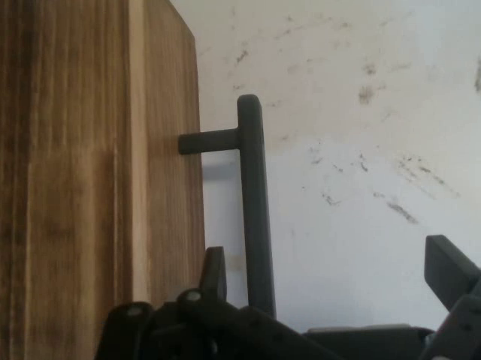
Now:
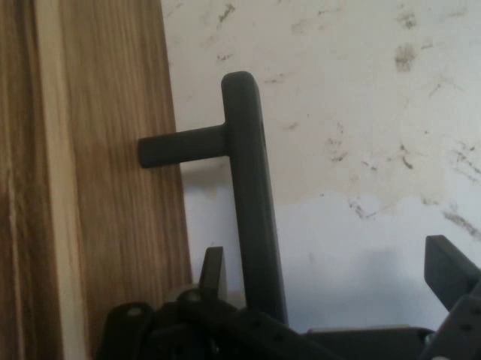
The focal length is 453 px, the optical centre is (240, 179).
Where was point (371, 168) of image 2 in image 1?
[339, 169]
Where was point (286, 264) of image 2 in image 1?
[275, 236]
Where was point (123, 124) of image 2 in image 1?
[171, 124]
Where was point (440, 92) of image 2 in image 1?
[389, 119]
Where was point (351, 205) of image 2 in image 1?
[323, 195]
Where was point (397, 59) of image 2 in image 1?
[360, 95]
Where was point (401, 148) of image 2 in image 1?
[360, 156]
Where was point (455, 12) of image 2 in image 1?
[402, 64]
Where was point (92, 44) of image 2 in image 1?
[158, 71]
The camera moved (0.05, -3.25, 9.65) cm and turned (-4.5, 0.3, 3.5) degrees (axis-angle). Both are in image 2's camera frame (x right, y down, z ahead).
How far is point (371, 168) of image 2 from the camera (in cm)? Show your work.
Same point in image 1: (339, 169)
Lens distortion: small
Without the rotation = (339, 169) rotated by (4.5, -0.3, -3.5) degrees = (335, 127)
Disparity in y = 127 - 168 = -41 px
Pixels from centre = 127 - 179 = -52 px
Depth = (focal length × move down - pixels from centre × move ahead) / disparity = (453 × (-3.25) - (-52) × 9.65) / (-41) = (-1472.25 - (-501.8)) / (-41) = -970.45 / (-41) = 23.7 cm
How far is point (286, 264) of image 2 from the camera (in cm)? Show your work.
Same point in image 1: (275, 236)
Lens distortion: small
Without the rotation = (275, 236) rotated by (4.5, -0.3, -3.5) degrees = (275, 198)
Disparity in y = 198 - 264 = -66 px
Pixels from centre = 198 - 179 = 19 px
Depth = (focal length × move down - pixels from centre × move ahead) / disparity = (453 × (-3.25) - 19 × 9.65) / (-66) = (-1472.25 - 183.35) / (-66) = -1655.6 / (-66) = 25.1 cm
